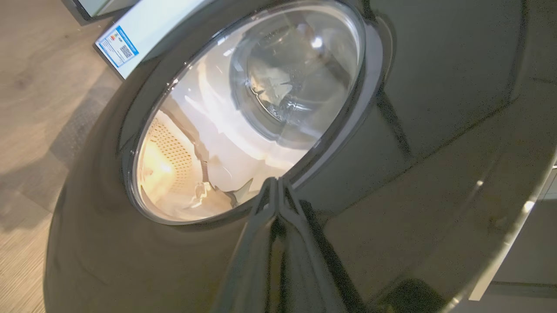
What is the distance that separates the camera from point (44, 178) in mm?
421
